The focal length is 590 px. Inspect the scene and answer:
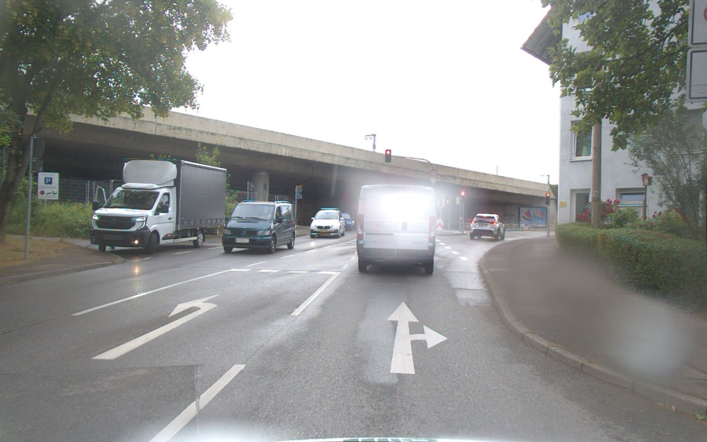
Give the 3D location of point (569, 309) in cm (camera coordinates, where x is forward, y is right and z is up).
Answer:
(947, 335, -141)

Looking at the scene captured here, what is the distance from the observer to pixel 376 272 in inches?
614

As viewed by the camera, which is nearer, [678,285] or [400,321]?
[400,321]

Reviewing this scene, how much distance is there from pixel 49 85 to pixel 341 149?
120 ft

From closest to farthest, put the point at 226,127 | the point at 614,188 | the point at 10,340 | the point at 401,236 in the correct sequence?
the point at 10,340 → the point at 401,236 → the point at 614,188 → the point at 226,127

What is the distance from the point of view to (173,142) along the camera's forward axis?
44191 millimetres

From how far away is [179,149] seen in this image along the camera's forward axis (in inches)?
1775

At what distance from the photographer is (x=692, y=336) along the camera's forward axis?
7711 mm

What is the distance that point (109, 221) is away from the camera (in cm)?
1958

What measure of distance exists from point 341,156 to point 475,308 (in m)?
43.7

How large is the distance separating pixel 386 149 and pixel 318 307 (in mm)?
40071

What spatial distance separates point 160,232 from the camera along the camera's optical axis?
67.7ft

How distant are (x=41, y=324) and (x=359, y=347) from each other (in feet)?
15.5

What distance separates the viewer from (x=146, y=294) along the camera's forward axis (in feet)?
37.1

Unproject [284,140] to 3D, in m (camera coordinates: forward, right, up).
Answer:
(49.09, -6.14, 6.05)

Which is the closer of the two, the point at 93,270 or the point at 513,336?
the point at 513,336

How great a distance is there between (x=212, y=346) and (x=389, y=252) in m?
8.41

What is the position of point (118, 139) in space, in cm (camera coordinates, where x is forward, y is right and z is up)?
(4179, -1690, 522)

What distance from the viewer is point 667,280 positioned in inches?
394

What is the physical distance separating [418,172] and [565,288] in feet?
164

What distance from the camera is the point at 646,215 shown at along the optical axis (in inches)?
777

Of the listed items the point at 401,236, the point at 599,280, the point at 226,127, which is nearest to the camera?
the point at 599,280

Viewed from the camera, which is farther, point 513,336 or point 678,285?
point 678,285
